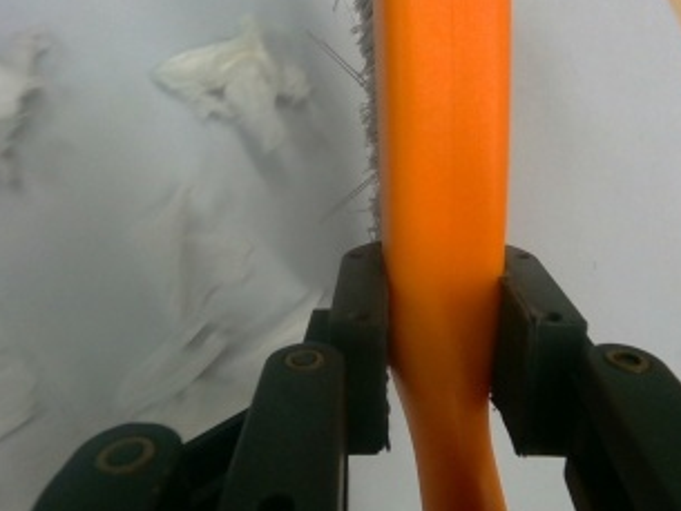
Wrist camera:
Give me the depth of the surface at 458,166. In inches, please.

roughly 3.2 inches

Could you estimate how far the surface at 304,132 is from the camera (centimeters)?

roughly 18.1 centimeters

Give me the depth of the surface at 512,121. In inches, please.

roughly 7.6 inches

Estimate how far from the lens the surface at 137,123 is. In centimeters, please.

roughly 17.3 centimeters

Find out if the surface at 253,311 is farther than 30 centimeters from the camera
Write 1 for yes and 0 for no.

0

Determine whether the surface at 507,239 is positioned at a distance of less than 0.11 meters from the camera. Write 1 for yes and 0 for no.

0

